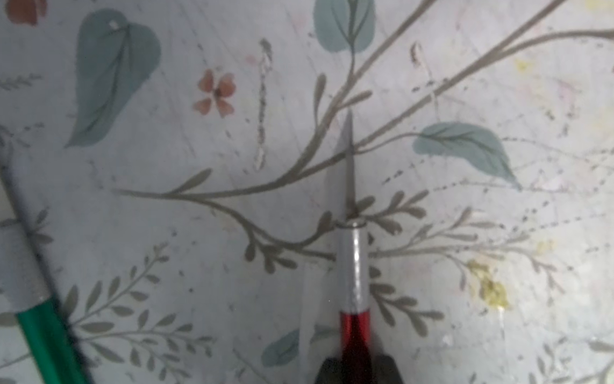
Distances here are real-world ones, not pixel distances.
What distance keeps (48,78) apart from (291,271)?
0.074 metres

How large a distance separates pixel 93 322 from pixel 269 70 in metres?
0.079

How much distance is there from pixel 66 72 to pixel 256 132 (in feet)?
0.156

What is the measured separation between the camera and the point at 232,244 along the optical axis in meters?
0.097

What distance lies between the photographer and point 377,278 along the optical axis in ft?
0.303

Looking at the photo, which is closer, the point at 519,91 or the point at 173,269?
the point at 519,91

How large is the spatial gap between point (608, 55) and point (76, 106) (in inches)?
5.00

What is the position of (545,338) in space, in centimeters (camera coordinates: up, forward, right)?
(-3.5, 8.8, 6.2)

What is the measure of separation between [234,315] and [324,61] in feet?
0.215

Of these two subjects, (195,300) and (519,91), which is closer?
(519,91)

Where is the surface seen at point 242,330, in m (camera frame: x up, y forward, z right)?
(-0.034, 0.101, -0.016)

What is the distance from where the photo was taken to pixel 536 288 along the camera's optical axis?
0.283 ft

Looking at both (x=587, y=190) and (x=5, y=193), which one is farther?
(x=5, y=193)

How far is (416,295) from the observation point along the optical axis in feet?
0.300

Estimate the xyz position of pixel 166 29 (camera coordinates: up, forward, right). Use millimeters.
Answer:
(36, 88, -32)

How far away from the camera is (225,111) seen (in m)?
0.090

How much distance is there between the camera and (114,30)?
0.090 m

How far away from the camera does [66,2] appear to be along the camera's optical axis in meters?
0.091

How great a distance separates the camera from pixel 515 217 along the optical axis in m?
0.084

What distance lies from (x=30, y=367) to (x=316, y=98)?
10.6cm

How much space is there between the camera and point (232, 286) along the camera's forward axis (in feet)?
0.325
